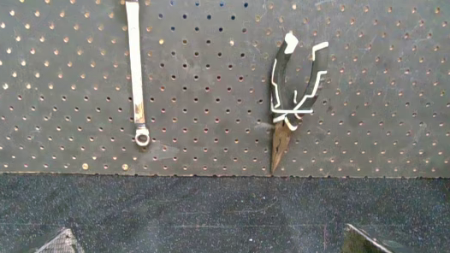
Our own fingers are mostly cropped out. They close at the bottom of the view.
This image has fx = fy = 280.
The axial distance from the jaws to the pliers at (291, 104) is 26 cm.
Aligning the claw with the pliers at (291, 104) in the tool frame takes 9 cm right and 4 cm down.
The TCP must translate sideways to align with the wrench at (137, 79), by 9 cm left.
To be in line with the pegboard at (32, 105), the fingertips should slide 22 cm left.
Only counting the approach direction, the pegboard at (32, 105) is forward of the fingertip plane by 23 cm.
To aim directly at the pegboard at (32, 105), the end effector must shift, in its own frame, down.
